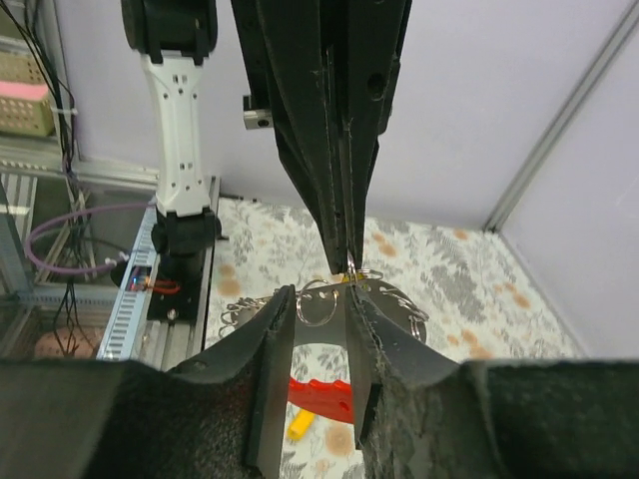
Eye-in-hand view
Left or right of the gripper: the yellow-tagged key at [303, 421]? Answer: left
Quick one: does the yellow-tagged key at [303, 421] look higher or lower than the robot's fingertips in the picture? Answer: lower
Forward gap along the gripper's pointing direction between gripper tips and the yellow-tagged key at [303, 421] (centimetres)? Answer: 6.6
